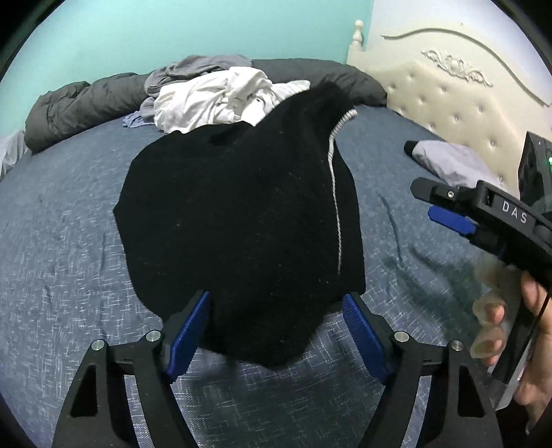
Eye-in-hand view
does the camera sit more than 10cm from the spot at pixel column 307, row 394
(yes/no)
yes

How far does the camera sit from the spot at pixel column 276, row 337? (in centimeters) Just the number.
14.0

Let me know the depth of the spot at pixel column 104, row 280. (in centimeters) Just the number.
17.3

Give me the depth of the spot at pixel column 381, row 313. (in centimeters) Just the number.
18.6

